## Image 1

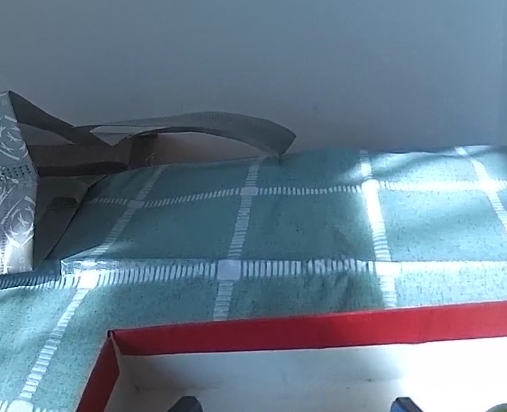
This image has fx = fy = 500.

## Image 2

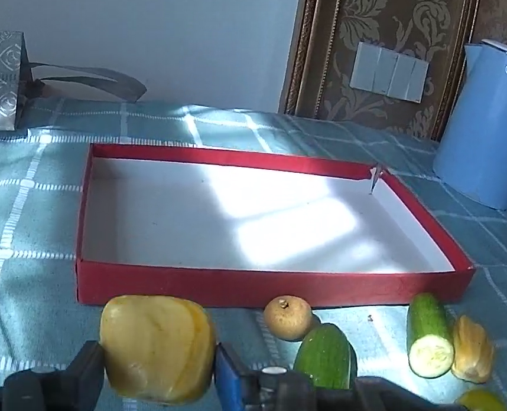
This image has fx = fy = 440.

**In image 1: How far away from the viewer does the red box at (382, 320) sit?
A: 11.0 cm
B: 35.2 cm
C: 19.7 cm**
C

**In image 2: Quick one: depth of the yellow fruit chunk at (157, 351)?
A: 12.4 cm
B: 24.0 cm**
A

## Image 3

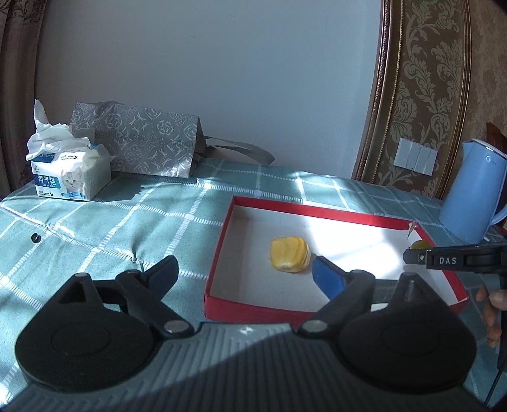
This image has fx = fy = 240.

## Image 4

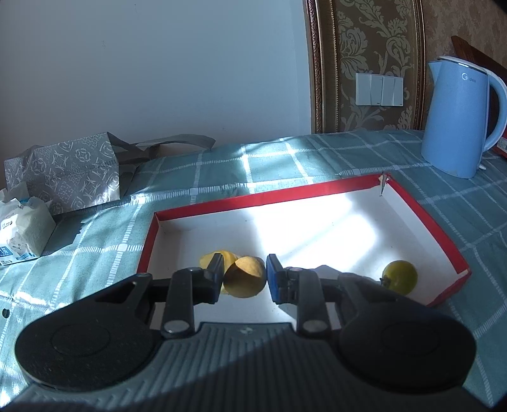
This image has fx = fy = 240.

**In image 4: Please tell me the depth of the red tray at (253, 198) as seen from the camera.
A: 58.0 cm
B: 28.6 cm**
B

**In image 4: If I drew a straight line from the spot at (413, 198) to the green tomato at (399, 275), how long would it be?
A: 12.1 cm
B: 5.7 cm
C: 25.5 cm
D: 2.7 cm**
A

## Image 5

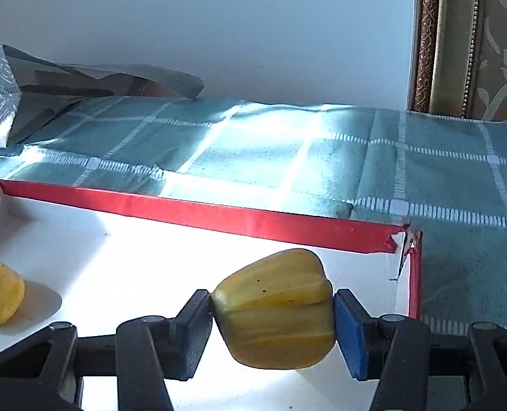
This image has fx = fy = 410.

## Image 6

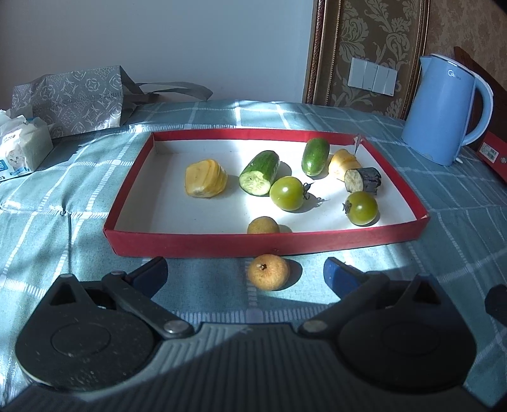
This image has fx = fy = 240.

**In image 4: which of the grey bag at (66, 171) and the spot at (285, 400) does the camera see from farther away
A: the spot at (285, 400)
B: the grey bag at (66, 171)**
B

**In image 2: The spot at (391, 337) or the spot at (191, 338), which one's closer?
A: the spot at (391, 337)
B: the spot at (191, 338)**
B

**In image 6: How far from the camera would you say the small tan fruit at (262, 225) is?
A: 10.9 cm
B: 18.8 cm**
B

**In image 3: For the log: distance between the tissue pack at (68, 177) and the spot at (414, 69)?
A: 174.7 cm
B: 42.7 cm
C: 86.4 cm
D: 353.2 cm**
C

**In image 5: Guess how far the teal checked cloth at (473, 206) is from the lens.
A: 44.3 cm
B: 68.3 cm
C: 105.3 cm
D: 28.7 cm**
D

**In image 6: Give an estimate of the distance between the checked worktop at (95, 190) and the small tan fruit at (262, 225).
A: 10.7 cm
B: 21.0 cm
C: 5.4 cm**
B

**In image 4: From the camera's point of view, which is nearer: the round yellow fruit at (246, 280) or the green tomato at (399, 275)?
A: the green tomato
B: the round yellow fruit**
B

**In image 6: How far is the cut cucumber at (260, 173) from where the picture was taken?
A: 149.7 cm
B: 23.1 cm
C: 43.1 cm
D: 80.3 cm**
B

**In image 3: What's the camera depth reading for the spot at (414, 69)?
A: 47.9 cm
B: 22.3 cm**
A

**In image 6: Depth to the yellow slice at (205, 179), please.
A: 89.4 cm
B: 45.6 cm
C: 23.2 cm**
C

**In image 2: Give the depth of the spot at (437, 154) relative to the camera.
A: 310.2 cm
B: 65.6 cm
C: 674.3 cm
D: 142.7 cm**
B

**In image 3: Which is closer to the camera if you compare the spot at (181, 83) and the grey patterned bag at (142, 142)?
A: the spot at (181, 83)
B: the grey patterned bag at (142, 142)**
B

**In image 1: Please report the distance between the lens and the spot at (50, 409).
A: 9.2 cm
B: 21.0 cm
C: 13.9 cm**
B

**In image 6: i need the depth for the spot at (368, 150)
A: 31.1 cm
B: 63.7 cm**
A

